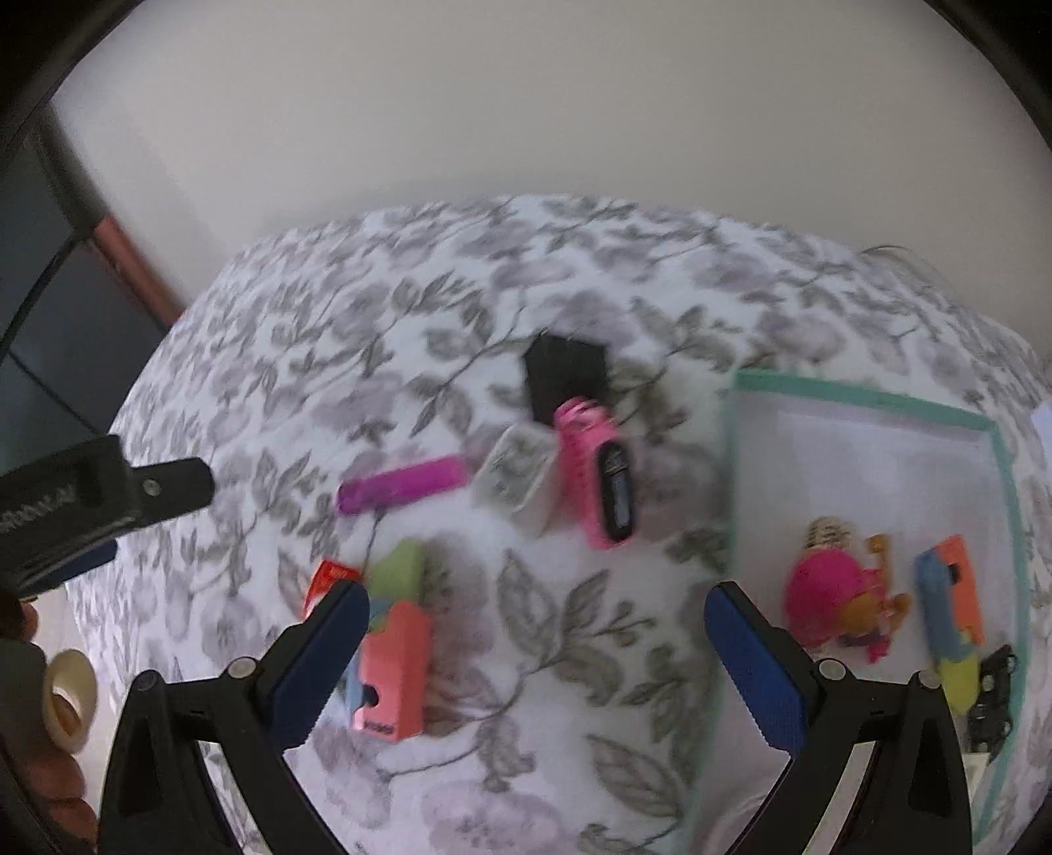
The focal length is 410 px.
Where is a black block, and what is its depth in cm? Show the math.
Pixel: (566, 377)
Opposite edges: (524, 380), (608, 375)
Span in the image = sqrt((608 - 524)^2 + (380 - 375)^2) = 84 px
Real span ≈ 4.2 cm
Distance from the camera = focal length * real span / span in the image = 410 * 4.2 / 84 = 20.5 cm
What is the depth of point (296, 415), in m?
0.281
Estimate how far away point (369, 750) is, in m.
0.163
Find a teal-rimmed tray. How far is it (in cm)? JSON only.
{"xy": [855, 393], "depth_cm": 17.7}
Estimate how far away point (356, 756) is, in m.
0.161
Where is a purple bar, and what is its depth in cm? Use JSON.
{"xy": [400, 485], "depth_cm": 22.3}
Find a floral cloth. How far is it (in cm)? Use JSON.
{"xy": [461, 329], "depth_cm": 28.4}
